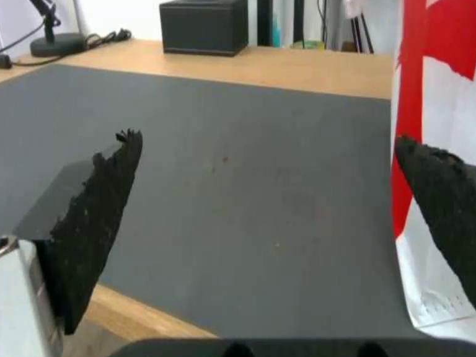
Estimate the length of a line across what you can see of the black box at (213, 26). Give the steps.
True span ~ 22.4 cm
Edge pixels: (162, 27), (247, 26)
Span in the image = sqrt((247 - 162)**2 + (27 - 26)**2) = 85 px
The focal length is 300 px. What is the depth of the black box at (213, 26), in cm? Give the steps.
Depth = focal length * true span / span in the image = 300 * 22.4 / 85 = 79.1 cm
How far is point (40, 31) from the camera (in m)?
1.095
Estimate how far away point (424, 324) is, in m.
0.200
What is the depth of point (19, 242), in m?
0.072
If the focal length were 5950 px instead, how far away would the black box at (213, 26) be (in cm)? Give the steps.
Depth = focal length * true span / span in the image = 5950 * 22.4 / 85 = 1568.0 cm
